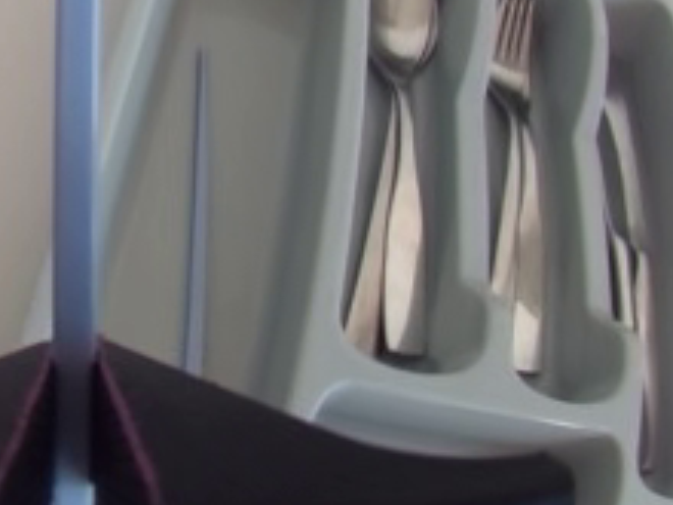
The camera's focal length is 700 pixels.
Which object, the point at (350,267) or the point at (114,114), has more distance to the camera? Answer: The point at (350,267) is more distant.
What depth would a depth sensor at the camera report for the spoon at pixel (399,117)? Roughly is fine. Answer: It's 0.32 m away.
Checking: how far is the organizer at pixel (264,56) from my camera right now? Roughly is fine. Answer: I'd estimate 0.31 m.
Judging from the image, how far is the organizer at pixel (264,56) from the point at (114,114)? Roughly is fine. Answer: It comes to 0.11 m.
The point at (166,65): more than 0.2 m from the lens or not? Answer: yes
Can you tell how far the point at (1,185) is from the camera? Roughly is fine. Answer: 0.25 m or so.
